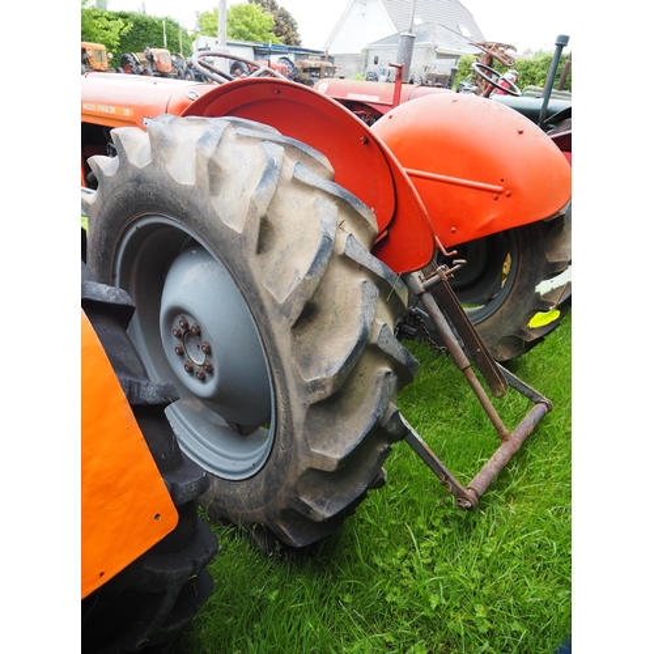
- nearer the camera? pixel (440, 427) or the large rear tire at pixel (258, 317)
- the large rear tire at pixel (258, 317)
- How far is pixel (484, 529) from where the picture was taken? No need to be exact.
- 2.6 meters
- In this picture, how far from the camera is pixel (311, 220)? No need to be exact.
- 2.1 meters
